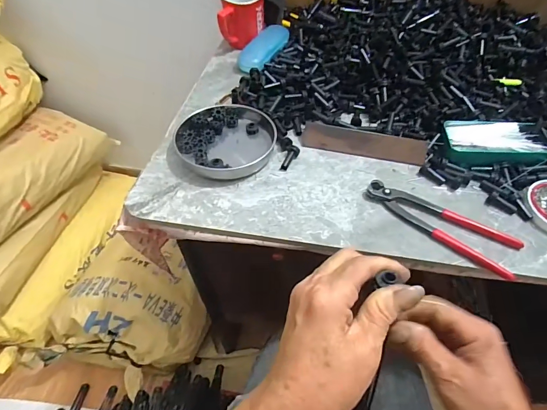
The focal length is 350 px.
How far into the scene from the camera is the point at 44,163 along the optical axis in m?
1.072

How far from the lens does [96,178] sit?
1.364 m

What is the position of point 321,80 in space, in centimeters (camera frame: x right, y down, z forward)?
(8.5, -21.5, 60.8)

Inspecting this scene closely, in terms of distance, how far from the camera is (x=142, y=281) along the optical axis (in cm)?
99.7

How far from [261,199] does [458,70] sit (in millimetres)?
409

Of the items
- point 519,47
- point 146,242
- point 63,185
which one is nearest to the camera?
point 146,242

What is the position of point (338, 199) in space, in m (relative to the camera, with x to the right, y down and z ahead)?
(0.089, -0.007, 0.470)

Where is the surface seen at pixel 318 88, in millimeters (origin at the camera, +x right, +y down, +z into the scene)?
(76, -195, 586)

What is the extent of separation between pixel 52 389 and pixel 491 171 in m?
1.300

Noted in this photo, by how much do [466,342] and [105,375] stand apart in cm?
112.4

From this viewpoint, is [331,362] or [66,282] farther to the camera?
[66,282]

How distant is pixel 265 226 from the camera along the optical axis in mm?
447

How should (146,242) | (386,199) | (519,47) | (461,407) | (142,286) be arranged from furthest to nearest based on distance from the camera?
(142,286)
(519,47)
(146,242)
(386,199)
(461,407)

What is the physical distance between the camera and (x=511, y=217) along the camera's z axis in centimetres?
44.5

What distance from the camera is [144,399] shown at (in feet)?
3.109

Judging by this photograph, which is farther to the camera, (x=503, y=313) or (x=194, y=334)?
(x=503, y=313)

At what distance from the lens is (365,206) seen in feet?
1.513

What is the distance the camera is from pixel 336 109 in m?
0.581

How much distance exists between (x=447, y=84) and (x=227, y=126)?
36.5 centimetres

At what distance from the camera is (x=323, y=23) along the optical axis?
709 millimetres

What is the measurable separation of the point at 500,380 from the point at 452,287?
1.040 metres

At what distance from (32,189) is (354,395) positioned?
3.601 ft
